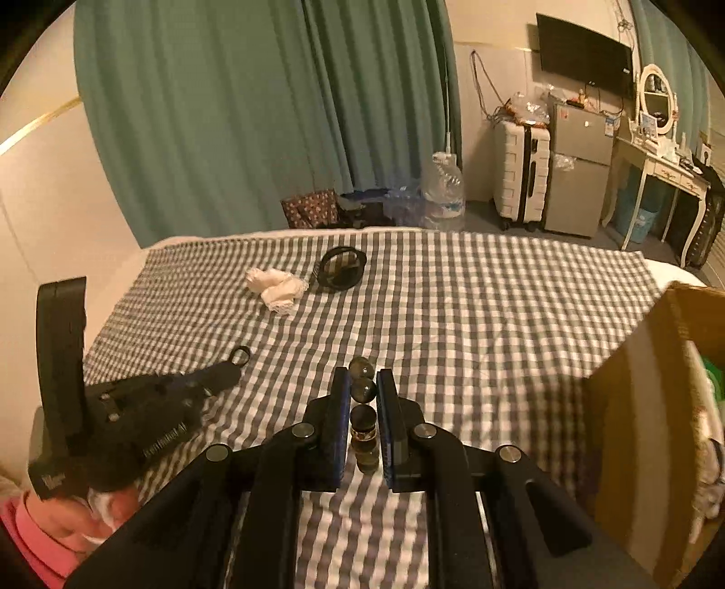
the surface at <540, 388> vs the surface at <517, 185> closest: the surface at <540, 388>
the surface at <566, 239> camera depth: 1.37 m
camera depth of the surface at <381, 144>: 1.80 m
